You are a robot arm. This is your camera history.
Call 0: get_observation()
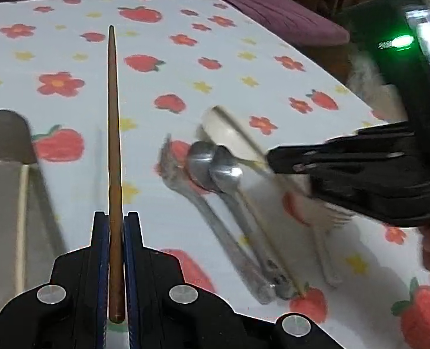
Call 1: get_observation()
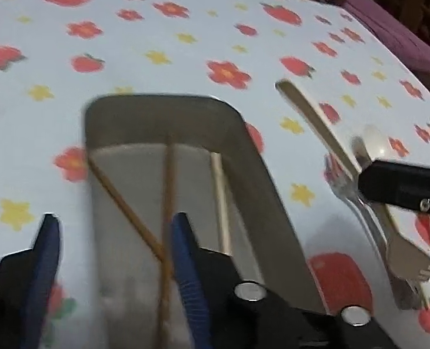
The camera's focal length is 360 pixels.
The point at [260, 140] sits 14.1 inches from the camera.
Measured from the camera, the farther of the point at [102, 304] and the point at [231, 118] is the point at [231, 118].
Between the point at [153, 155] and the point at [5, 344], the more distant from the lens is the point at [153, 155].
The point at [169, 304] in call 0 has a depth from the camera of 3.1 inches.
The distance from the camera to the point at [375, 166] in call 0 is 7.1 inches.
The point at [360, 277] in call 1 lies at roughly 11.2 inches from the camera.
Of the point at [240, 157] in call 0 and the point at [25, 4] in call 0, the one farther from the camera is the point at [25, 4] in call 0.
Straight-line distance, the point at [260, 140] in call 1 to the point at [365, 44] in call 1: 17.8 inches.
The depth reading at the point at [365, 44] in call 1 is 25.7 inches.
